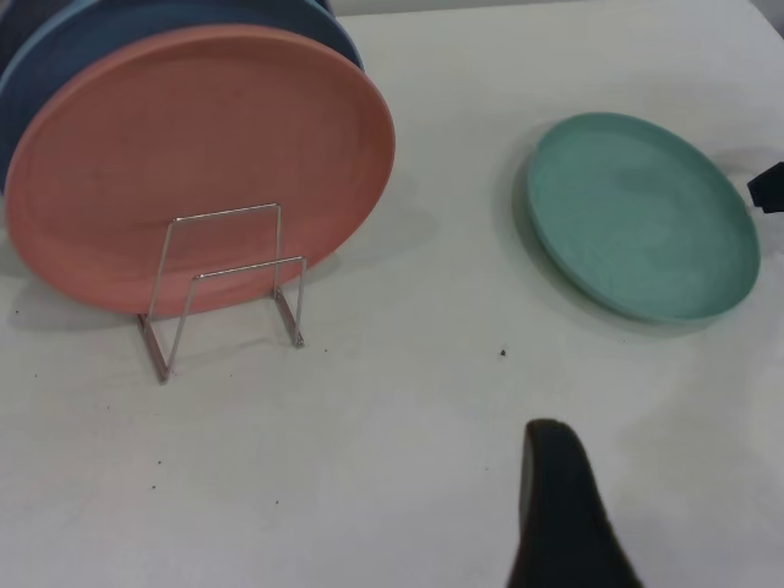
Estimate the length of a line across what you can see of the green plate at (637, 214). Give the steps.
Actual size ≈ 19.5 cm
Edge pixels: (549, 130), (729, 309)
Apparent size = √((729 - 549)² + (309 - 130)²) = 254 px
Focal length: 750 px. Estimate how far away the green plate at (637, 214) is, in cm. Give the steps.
Distance = focal length × actual size / apparent size = 750 × 19.5 / 254 = 57.6 cm
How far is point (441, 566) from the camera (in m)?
0.429
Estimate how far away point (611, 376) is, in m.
0.524
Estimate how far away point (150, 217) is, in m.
0.419
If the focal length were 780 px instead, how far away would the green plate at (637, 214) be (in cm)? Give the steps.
Distance = focal length × actual size / apparent size = 780 × 19.5 / 254 = 59.9 cm
